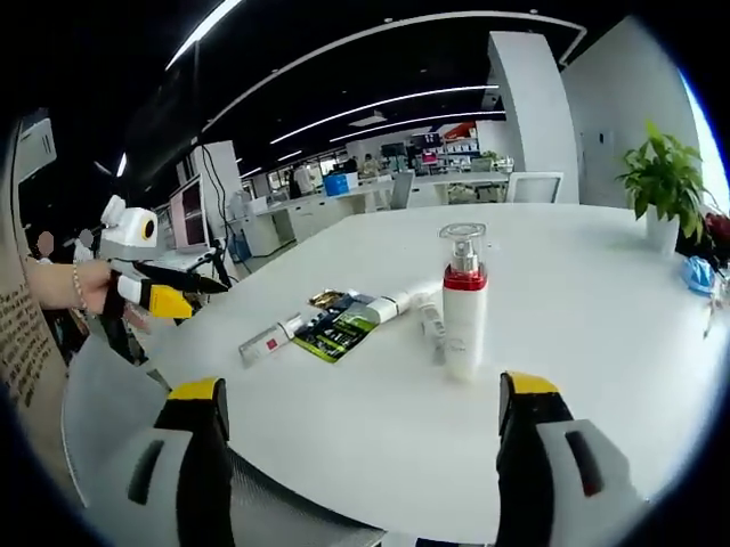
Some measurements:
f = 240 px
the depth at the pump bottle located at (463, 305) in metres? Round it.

0.2

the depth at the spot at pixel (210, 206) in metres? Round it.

3.7

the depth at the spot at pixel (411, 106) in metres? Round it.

4.5

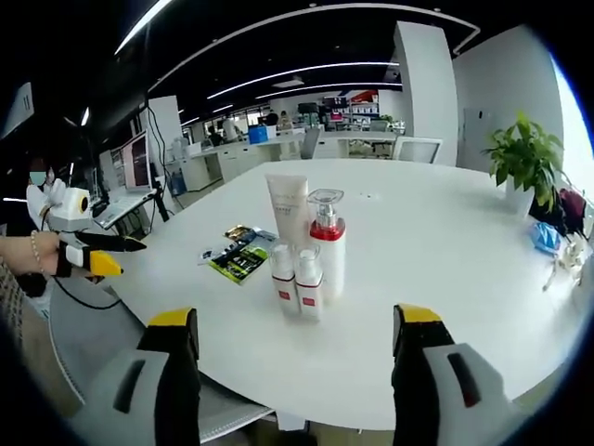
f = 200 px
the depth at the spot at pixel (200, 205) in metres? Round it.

0.7

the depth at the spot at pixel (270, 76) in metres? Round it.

3.8

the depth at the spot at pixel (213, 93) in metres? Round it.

4.1

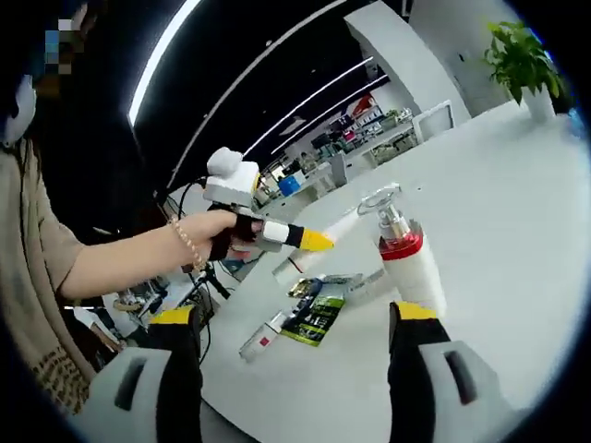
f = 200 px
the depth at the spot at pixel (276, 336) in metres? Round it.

0.3

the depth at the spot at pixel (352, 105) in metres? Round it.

4.8

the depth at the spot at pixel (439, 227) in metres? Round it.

0.3

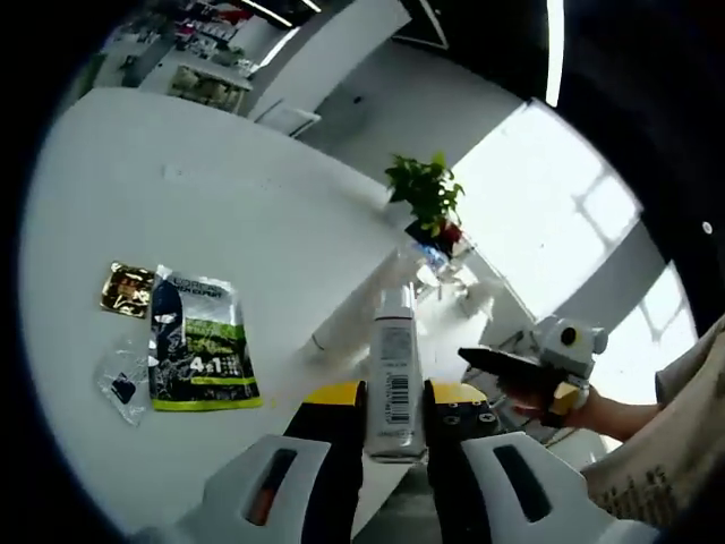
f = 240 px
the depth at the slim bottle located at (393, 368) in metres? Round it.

0.1

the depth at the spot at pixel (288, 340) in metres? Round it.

0.3

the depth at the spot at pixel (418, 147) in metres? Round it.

2.3

